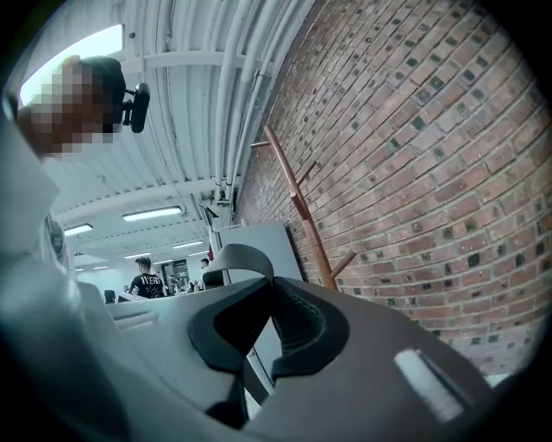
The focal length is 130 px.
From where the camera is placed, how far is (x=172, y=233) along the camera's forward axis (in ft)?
11.951

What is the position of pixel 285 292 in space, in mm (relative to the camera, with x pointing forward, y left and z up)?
(91, -7, -55)

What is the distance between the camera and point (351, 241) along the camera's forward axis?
578 mm

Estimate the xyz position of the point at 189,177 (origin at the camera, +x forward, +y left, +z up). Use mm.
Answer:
(2056, 1598, 776)

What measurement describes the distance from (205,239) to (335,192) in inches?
176.53

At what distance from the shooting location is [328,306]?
2.63 inches

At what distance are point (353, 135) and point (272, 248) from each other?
800 millimetres

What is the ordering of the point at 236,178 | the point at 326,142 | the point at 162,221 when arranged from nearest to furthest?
the point at 326,142 < the point at 236,178 < the point at 162,221

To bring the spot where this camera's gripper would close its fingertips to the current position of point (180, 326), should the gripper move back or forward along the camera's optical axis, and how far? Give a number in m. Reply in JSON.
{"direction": "back", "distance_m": 0.064}

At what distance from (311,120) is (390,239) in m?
0.720

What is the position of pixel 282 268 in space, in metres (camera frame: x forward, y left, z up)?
(0.874, -0.040, -0.336)

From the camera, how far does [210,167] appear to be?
2.020 m

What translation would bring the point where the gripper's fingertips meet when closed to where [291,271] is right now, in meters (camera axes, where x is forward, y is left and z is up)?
(0.785, -0.110, -0.317)

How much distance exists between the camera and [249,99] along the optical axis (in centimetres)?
91.3

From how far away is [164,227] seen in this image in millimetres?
3238

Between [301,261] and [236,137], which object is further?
[236,137]

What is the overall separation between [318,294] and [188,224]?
4.447m

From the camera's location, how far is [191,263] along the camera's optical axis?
4394 millimetres

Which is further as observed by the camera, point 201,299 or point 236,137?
point 236,137

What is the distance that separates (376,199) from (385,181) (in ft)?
0.257

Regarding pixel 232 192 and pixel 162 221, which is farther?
pixel 162 221

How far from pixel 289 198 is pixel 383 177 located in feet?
2.186

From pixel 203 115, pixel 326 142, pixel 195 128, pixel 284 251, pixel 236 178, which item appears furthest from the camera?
pixel 236 178

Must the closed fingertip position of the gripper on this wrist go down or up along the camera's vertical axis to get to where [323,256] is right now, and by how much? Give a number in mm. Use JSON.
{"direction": "down", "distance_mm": 43}

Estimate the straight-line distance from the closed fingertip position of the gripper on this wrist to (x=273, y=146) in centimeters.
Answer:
45.3

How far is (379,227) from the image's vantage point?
0.447m

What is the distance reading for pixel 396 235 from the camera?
1.270 feet
